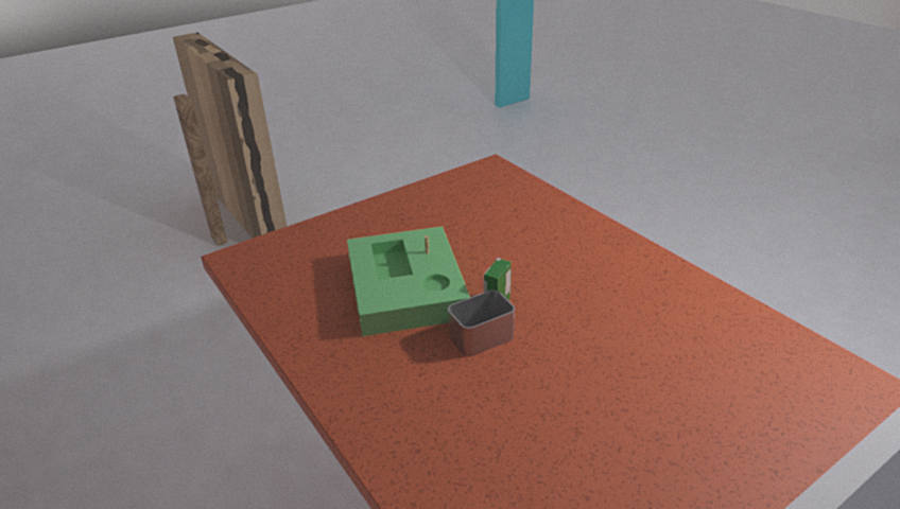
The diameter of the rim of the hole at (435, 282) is 44 millimeters.
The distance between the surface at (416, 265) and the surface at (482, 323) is 187 millimeters.
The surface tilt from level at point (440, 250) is 0 degrees.
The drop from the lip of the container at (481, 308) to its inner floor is 51 millimeters.
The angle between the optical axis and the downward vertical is 56 degrees.
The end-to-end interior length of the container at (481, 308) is 82 millimeters.
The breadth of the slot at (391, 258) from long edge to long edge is 54 millimeters.
